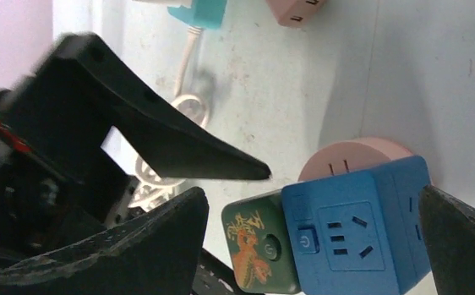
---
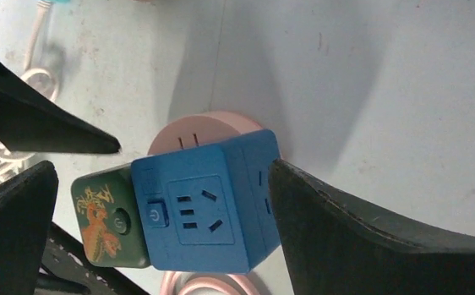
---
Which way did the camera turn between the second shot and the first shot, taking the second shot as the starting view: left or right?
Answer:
Left
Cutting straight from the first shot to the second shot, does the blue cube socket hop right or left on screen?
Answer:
Left
